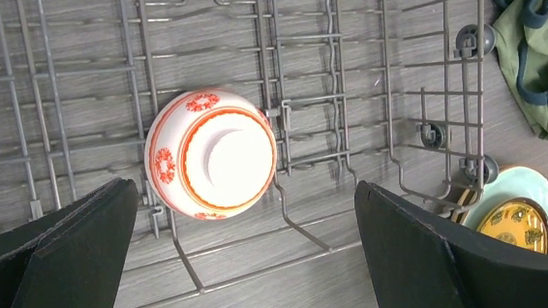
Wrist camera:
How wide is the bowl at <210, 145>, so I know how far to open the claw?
Around 0.105m
